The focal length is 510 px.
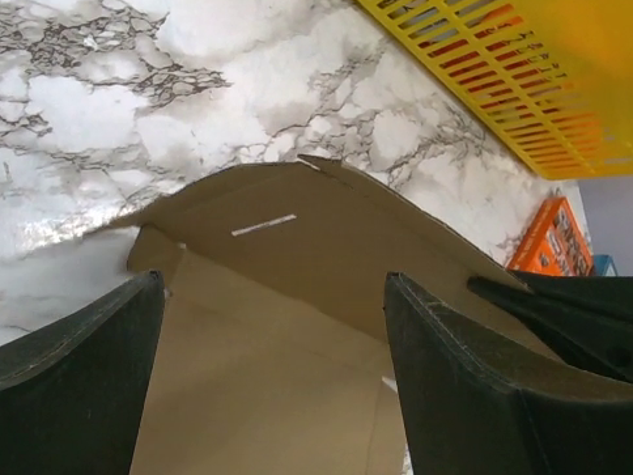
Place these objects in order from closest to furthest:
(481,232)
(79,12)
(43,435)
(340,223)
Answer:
(43,435) < (340,223) < (79,12) < (481,232)

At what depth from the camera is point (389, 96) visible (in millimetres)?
452

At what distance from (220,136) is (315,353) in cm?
16.0

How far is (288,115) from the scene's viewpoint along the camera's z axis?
369 millimetres

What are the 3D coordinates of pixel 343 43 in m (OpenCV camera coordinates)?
(0.022, -0.160, 0.419)

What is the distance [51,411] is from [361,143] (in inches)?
14.28

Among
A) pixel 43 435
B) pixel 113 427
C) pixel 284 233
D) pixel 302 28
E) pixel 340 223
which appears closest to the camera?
pixel 43 435

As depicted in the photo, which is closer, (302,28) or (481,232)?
(302,28)

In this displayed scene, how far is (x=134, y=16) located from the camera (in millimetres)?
295

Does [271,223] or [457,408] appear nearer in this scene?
[457,408]

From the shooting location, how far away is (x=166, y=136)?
0.986 feet

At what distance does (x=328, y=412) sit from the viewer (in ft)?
1.175

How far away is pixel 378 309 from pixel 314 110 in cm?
16.0

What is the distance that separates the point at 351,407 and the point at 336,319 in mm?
65

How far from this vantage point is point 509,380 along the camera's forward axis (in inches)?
2.95

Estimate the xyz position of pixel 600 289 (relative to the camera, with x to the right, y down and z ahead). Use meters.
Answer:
(0.117, 0.021, 0.216)

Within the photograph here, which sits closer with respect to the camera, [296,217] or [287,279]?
[296,217]

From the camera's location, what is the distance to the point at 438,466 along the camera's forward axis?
3.91 inches

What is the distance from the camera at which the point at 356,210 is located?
0.214 metres

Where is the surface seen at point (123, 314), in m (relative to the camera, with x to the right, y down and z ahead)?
(-0.044, 0.017, 0.114)

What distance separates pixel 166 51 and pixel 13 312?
173mm

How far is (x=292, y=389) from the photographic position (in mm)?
339

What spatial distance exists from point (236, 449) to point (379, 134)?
10.67 inches
